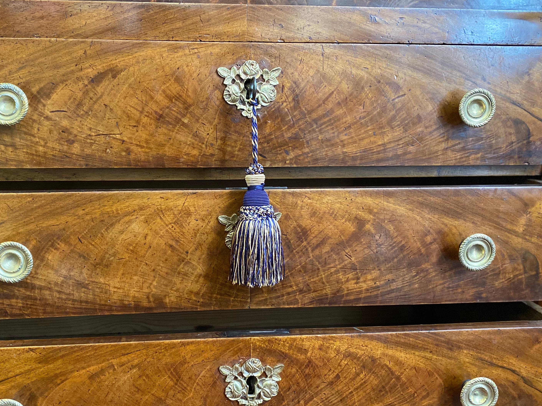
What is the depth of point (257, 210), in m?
0.593
